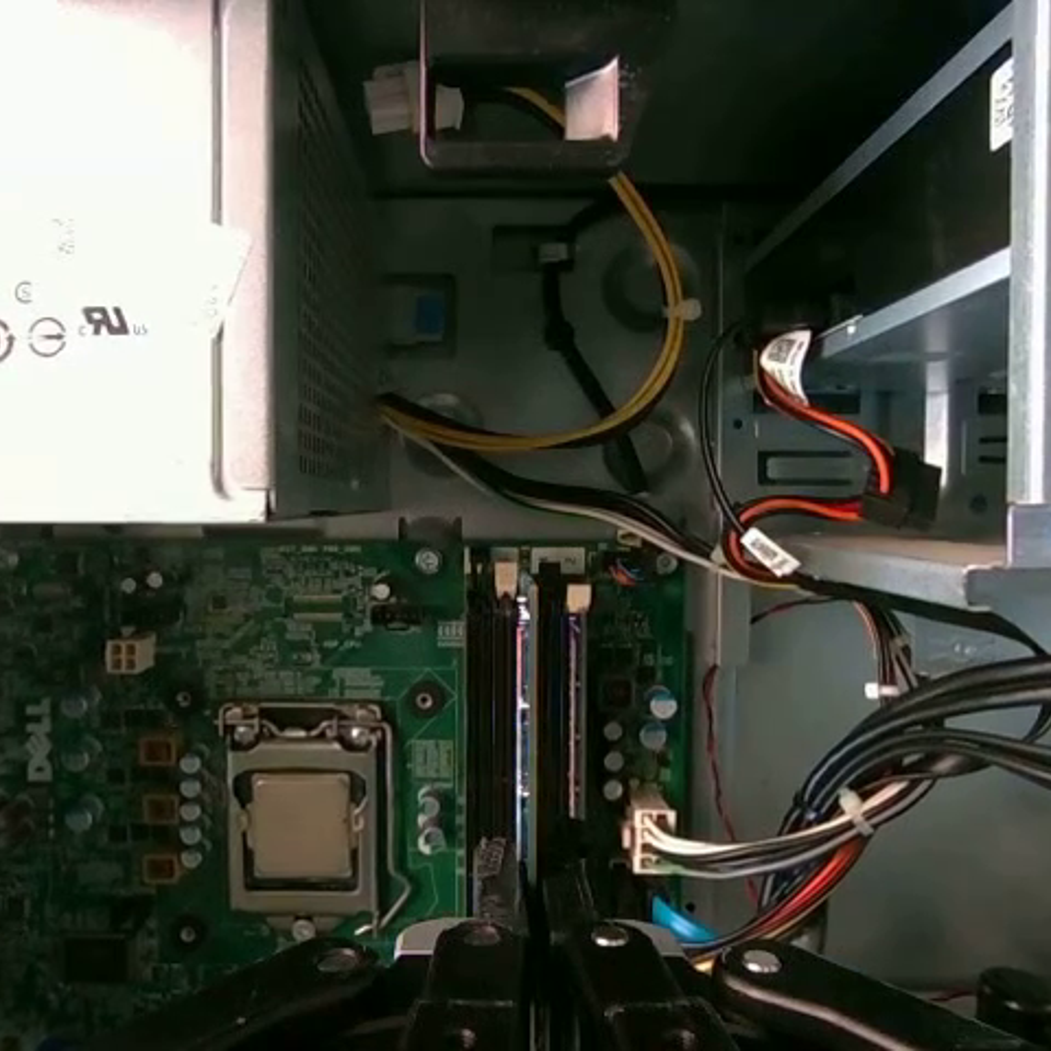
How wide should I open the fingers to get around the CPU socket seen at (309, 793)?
4.6 centimetres
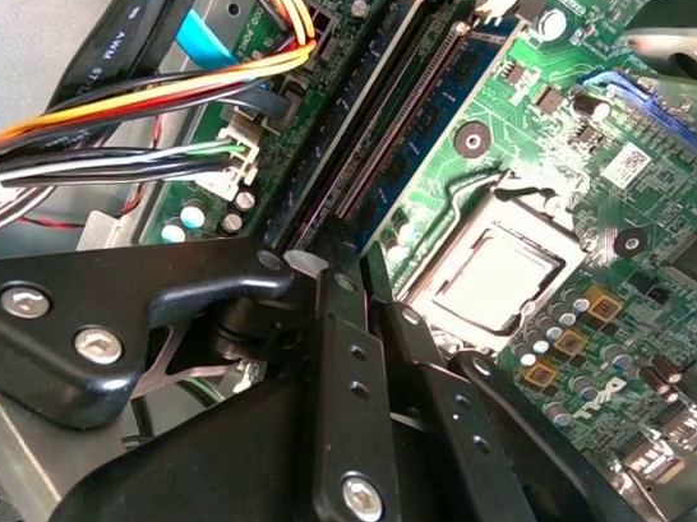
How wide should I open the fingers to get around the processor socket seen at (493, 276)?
5.5 centimetres
